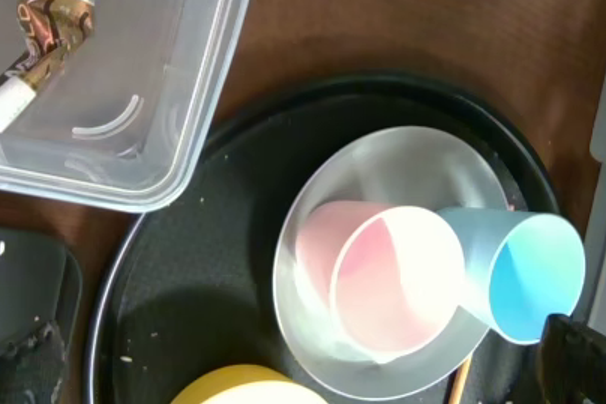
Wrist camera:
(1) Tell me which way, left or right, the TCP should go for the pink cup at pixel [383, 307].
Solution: right
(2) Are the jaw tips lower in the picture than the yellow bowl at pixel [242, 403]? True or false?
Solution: false
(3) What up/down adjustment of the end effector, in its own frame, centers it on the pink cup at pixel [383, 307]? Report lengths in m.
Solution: 0.106 m down
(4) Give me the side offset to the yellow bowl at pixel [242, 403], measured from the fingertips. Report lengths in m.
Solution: 0.034 m to the left
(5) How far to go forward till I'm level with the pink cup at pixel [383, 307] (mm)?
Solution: 129 mm
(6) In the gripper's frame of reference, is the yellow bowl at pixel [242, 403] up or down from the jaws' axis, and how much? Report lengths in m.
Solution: 0.158 m down
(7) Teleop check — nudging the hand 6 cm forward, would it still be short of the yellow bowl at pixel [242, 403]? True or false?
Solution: true
